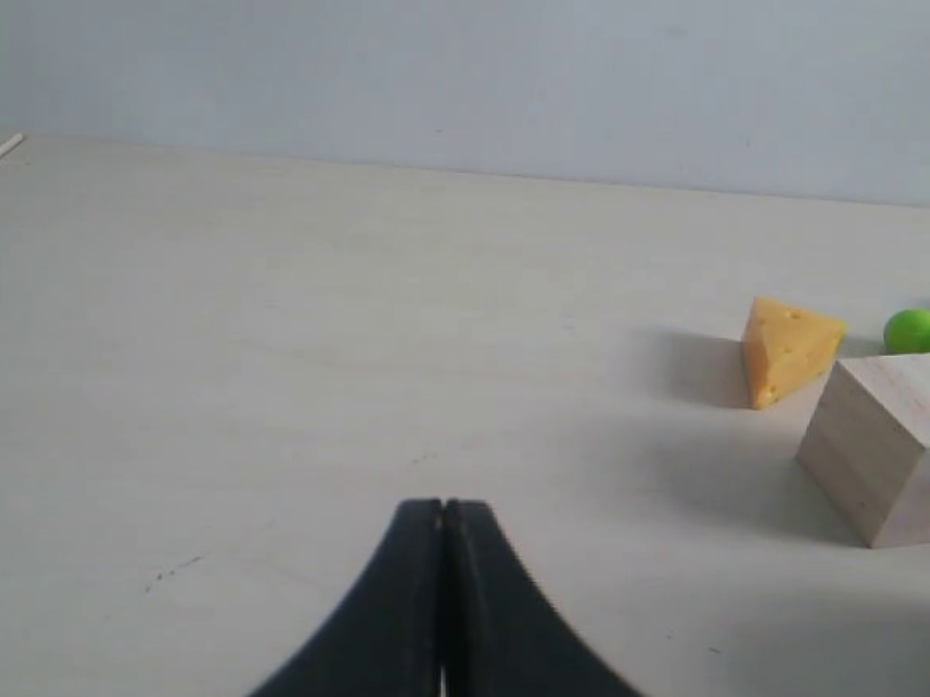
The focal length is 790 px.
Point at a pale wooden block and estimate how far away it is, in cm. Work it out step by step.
Pixel: (879, 447)
Opposite edges: (877, 358), (877, 547)
Span in the image = 547 - 358 = 189 px
Actual span: about 8.3 cm
Distance = focal length * actual span / span in the image = 790 * 8.3 / 189 = 34.7 cm
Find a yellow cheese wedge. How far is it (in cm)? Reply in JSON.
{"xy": [789, 343], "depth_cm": 41.8}
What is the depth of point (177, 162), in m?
0.644
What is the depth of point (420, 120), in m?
0.649
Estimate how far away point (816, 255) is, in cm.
58.1
